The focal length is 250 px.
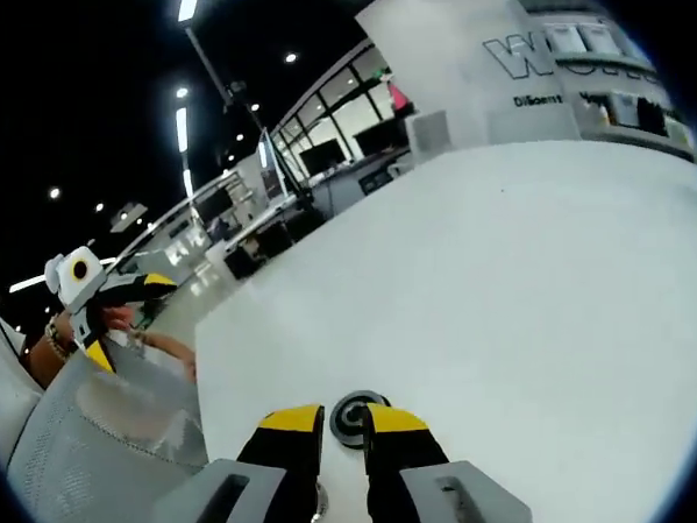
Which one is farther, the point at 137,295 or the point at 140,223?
the point at 140,223

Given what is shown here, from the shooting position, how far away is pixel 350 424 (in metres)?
0.13

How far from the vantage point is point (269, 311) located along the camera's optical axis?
1.254 ft

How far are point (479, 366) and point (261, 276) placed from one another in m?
0.53

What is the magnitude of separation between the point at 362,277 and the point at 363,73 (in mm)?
3469

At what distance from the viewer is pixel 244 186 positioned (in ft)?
14.24

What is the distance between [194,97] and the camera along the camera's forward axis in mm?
2145

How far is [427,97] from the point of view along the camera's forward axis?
1.66 metres

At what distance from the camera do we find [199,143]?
3.20 meters

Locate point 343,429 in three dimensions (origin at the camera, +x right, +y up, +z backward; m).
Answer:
(-0.003, -0.108, -0.133)

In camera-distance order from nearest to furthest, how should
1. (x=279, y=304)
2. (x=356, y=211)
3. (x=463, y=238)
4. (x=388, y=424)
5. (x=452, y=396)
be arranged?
(x=388, y=424) < (x=452, y=396) < (x=463, y=238) < (x=279, y=304) < (x=356, y=211)

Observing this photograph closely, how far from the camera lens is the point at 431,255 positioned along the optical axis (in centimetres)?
31.2

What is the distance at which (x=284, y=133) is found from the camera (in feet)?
14.73

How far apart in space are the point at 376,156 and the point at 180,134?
259.5 centimetres

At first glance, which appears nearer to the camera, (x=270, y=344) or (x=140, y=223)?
(x=270, y=344)

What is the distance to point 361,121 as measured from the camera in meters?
3.25

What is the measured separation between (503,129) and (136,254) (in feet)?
18.01

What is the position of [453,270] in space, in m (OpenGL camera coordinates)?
(0.119, -0.009, -0.263)

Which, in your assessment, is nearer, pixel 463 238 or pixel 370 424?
pixel 370 424

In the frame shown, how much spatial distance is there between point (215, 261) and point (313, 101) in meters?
3.11

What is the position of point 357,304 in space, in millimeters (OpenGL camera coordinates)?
(11, -52, -291)

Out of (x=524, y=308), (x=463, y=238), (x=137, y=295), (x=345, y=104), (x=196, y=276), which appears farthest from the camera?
(x=196, y=276)

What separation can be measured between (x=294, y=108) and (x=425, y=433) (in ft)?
15.32
